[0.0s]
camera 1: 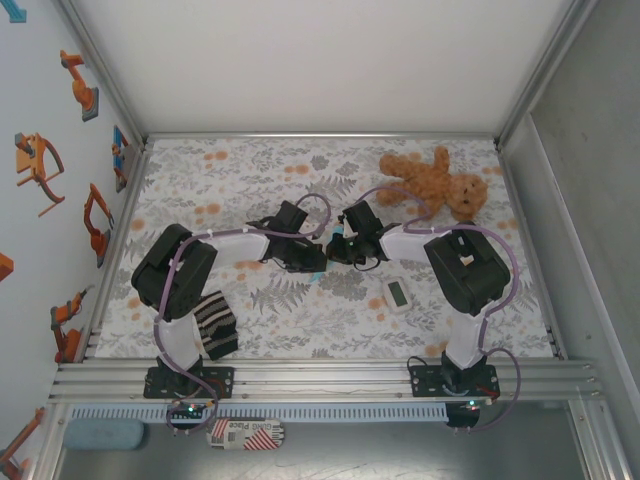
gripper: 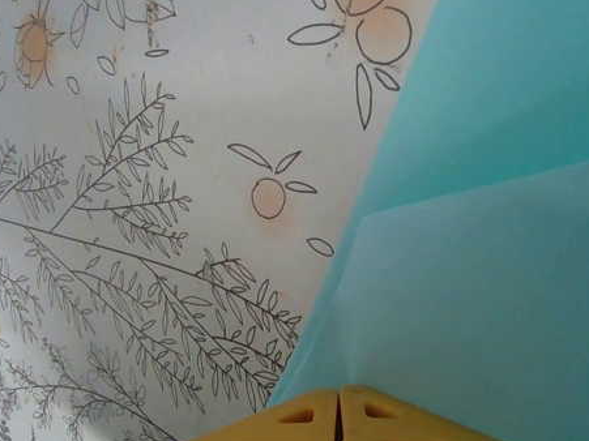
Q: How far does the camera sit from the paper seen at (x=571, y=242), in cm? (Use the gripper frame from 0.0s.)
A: 6.1 centimeters
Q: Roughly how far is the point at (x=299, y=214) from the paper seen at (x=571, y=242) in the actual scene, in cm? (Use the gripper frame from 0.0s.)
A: 4.8 centimeters
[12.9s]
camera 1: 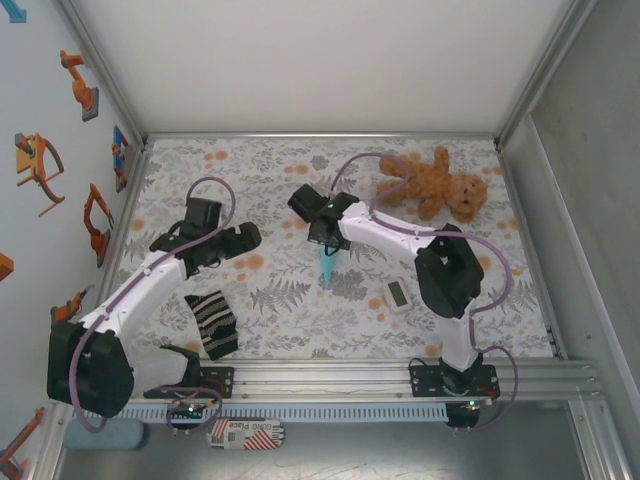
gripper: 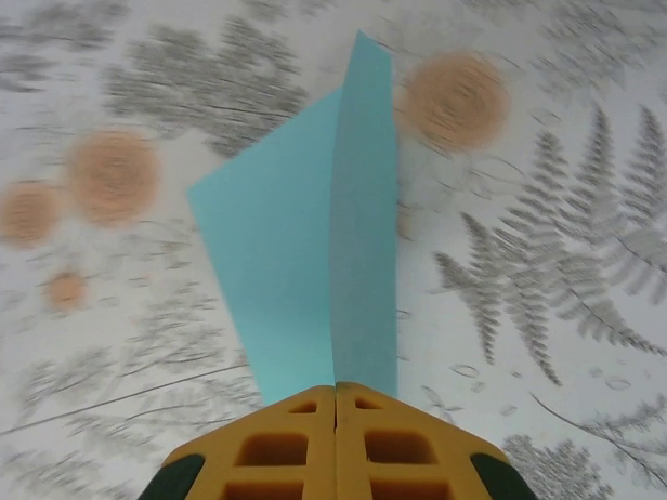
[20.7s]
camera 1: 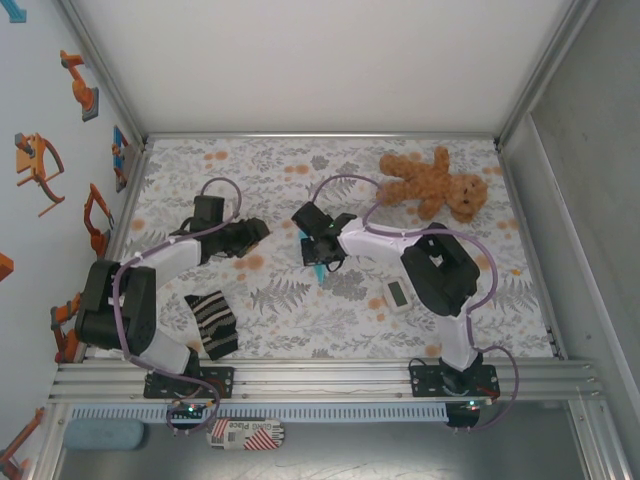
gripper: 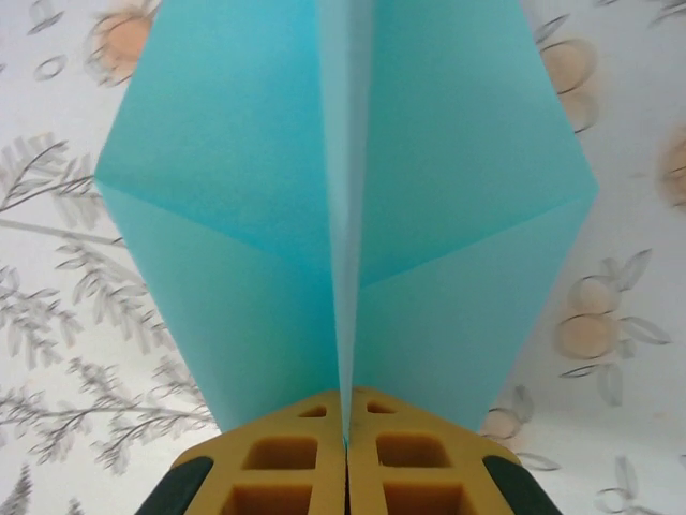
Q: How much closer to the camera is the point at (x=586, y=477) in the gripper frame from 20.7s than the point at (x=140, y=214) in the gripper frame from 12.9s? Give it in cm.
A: 7.9 centimeters
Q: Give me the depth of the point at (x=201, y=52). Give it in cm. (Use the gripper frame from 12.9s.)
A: 17.9 centimeters
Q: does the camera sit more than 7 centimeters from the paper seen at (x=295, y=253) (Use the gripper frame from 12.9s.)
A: yes
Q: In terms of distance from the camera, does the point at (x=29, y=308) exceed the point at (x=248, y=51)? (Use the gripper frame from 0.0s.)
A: yes
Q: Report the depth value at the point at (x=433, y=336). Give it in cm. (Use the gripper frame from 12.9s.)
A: 17.3 centimeters
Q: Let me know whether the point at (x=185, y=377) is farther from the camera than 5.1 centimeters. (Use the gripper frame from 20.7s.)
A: yes
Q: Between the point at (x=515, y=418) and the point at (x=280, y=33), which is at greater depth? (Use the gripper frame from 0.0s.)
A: the point at (x=280, y=33)
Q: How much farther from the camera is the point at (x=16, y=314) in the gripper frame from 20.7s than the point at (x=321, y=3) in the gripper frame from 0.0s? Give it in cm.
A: 3.5 centimeters
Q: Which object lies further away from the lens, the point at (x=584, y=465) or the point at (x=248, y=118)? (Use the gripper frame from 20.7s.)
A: the point at (x=584, y=465)
